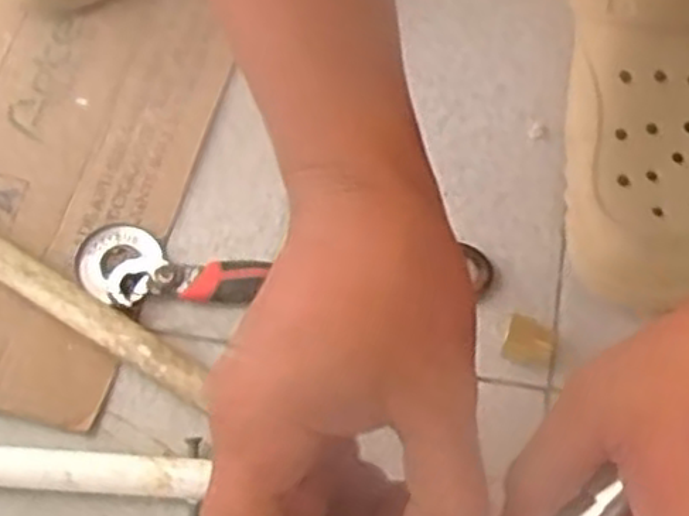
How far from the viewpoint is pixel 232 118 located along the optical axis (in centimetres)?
54.6

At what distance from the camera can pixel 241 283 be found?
49.0 cm

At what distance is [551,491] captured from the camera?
0.902ft

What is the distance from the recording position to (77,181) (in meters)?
0.535

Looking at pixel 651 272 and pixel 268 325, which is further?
pixel 651 272

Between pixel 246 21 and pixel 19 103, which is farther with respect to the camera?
pixel 19 103

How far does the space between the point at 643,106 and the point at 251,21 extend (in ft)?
0.836

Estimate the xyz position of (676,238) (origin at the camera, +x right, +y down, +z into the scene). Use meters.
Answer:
(0.169, -0.010, 0.442)

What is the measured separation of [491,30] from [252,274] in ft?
0.739

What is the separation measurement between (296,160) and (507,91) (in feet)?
0.951

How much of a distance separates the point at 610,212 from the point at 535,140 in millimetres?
93

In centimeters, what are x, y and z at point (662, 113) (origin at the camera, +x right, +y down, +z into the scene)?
(16.7, -7.6, 45.7)

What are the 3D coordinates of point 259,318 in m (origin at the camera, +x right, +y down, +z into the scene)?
(-0.025, 0.018, 0.271)

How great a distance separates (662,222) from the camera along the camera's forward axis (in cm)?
44.4

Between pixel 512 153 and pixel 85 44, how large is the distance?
27.5 centimetres

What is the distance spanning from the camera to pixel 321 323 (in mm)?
262

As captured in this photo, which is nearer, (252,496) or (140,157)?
(252,496)

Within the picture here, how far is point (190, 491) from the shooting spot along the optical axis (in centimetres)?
45.0

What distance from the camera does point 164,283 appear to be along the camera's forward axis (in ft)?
1.639

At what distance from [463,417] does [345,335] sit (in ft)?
0.147

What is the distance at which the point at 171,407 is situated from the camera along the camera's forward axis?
19.03 inches

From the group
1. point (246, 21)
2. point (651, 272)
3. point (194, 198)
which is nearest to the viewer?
point (246, 21)

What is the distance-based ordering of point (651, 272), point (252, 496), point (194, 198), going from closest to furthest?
point (252, 496), point (651, 272), point (194, 198)
